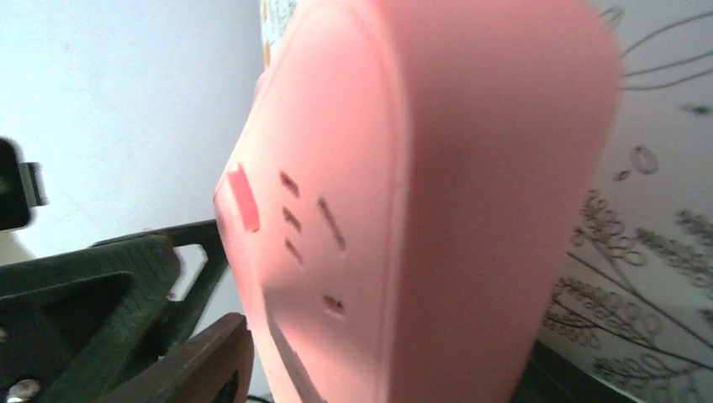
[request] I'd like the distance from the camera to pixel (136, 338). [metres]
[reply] 0.123 metres
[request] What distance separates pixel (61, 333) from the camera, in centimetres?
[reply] 13.2 centimetres
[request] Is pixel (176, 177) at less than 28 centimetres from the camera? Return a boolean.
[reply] false
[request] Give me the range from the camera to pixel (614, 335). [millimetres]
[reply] 64 millimetres
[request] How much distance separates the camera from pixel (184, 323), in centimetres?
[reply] 16.7 centimetres
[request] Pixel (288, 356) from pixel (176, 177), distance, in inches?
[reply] 16.4 inches
